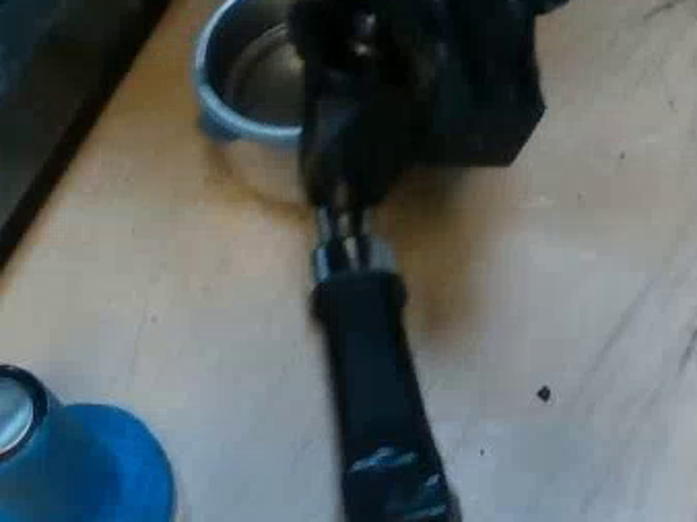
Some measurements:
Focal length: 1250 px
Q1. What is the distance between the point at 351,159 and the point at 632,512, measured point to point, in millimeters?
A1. Around 114 millimeters, point to point.

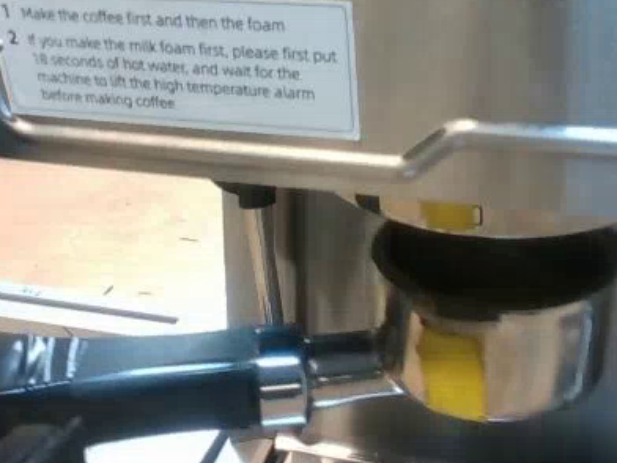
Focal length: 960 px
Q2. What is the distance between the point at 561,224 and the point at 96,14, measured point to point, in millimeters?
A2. Around 93 millimeters, point to point.

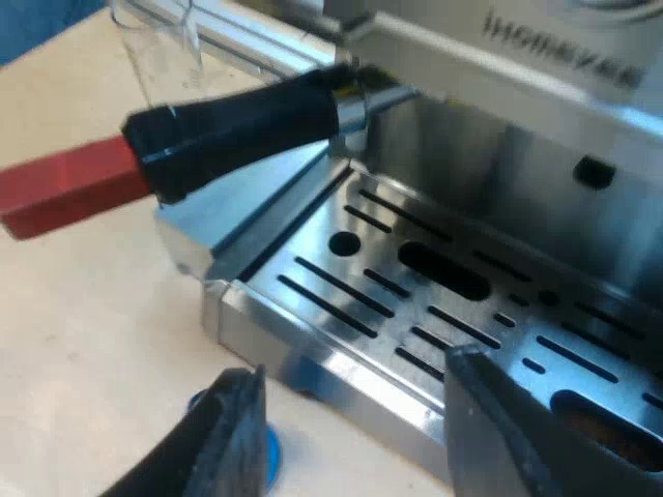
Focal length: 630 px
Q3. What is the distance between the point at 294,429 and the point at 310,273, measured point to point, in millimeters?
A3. Around 89 millimeters, point to point.

